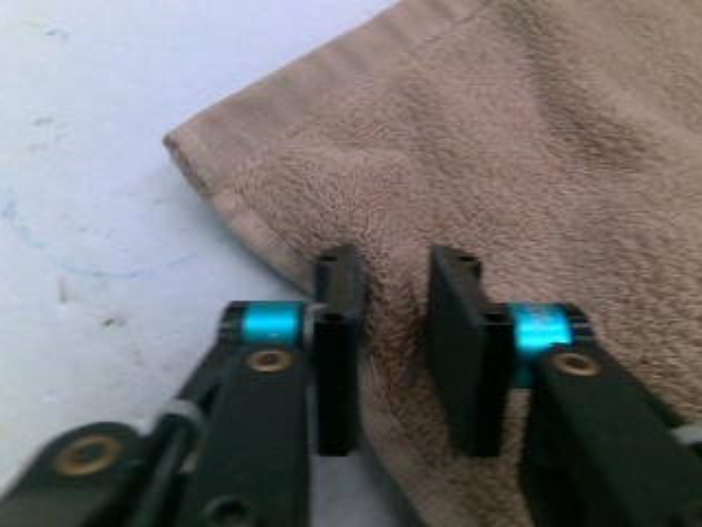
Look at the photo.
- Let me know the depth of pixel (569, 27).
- 5.7 inches
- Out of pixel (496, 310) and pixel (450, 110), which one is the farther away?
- pixel (450, 110)
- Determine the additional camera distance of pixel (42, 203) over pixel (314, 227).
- 0.9 inches
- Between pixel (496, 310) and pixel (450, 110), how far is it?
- 2.7 inches
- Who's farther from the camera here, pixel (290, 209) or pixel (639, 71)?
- pixel (639, 71)
